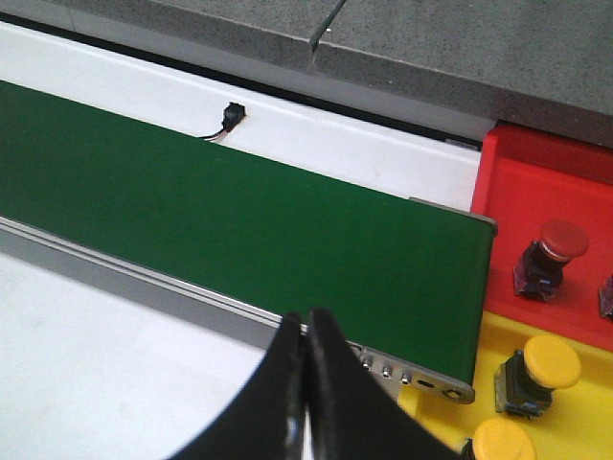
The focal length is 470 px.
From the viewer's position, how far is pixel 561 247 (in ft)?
1.26

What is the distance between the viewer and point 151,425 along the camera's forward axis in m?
0.36

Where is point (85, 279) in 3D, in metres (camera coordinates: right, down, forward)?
(-0.202, 0.056, 0.441)

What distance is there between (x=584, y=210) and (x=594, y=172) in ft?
0.17

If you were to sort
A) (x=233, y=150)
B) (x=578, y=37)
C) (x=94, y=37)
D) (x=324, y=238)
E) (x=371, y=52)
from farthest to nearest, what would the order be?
(x=94, y=37) > (x=578, y=37) > (x=371, y=52) > (x=233, y=150) > (x=324, y=238)

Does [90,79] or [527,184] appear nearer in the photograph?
[527,184]

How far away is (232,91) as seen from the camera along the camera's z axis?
0.62 m

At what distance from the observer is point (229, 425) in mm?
70

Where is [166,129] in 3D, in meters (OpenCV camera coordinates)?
(-0.137, -0.089, 0.471)

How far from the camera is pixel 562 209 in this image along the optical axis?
0.51 meters

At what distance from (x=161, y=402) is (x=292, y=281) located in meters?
0.14

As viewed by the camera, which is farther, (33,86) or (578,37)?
(33,86)

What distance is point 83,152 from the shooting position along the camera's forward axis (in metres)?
0.45

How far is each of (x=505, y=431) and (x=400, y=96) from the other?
37.6cm

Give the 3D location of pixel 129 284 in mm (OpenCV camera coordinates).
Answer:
(-161, 60, 438)

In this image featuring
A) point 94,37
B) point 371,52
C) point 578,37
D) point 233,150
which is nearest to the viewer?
point 233,150

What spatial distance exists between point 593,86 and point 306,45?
0.31 m

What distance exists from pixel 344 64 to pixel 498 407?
14.93 inches

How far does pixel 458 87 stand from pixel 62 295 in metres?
0.45

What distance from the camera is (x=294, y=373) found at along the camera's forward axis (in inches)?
3.38

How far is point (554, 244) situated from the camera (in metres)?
0.39

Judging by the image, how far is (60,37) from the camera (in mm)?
686

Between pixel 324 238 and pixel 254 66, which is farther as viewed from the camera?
pixel 254 66
